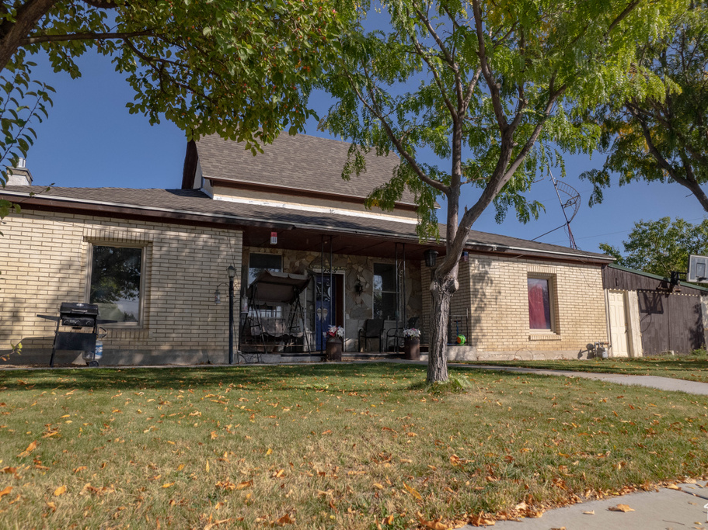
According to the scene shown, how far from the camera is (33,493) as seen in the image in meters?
2.87

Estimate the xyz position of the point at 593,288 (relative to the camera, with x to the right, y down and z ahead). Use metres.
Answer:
(7.49, 0.73, 16.09)

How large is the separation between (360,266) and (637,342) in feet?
31.9

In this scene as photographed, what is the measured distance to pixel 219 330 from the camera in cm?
1091

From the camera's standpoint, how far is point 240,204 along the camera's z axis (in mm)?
13143

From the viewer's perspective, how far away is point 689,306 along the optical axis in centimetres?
1871

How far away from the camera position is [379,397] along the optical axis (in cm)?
629

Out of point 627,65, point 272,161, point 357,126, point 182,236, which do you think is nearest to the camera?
point 627,65

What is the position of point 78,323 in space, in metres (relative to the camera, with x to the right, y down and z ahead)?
(-4.83, 1.02, 8.75)

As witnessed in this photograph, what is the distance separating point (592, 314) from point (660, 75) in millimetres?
6999

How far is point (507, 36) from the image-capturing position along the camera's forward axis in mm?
8006

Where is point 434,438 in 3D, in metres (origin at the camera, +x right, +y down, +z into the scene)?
(0.69, 1.50, 4.37)

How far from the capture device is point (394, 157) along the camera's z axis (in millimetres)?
19675

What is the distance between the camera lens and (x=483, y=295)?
46.6 ft

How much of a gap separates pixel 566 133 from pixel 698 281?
50.8 feet

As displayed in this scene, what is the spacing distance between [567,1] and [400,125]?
2.94 m

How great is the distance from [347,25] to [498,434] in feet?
19.1

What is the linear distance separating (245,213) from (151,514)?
31.0 feet

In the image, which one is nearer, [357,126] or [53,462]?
[53,462]

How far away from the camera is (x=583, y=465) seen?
3.87 metres

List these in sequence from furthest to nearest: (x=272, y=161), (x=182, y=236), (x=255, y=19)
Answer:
(x=272, y=161)
(x=182, y=236)
(x=255, y=19)

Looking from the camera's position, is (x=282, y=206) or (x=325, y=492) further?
(x=282, y=206)
